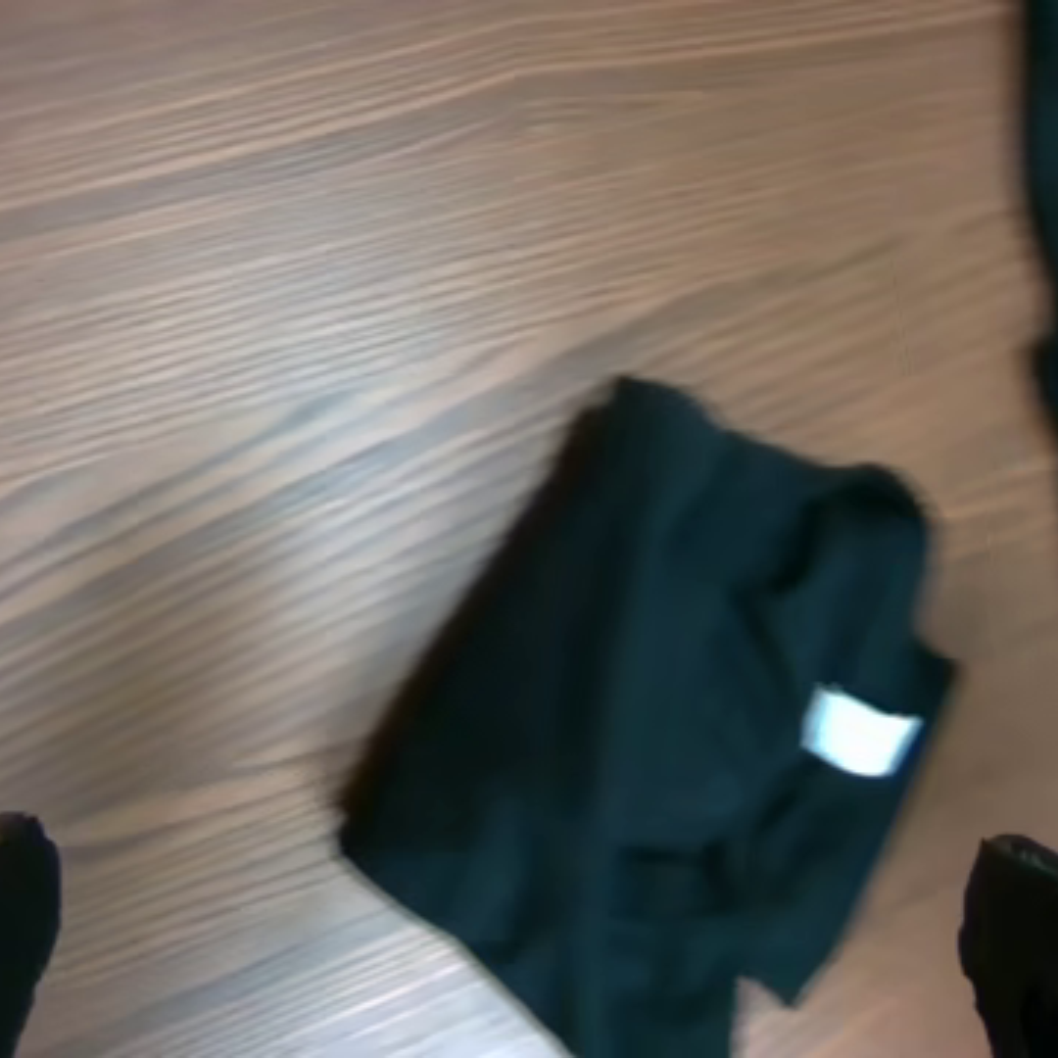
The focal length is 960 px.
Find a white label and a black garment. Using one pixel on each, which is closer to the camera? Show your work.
White label: pixel (856, 736), depth ~ 35.0 cm
Black garment: pixel (603, 818), depth ~ 29.6 cm
Depths: 29.6 < 35.0
Answer: black garment
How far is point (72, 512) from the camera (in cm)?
33.7
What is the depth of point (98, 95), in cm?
34.1
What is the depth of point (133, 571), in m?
0.342
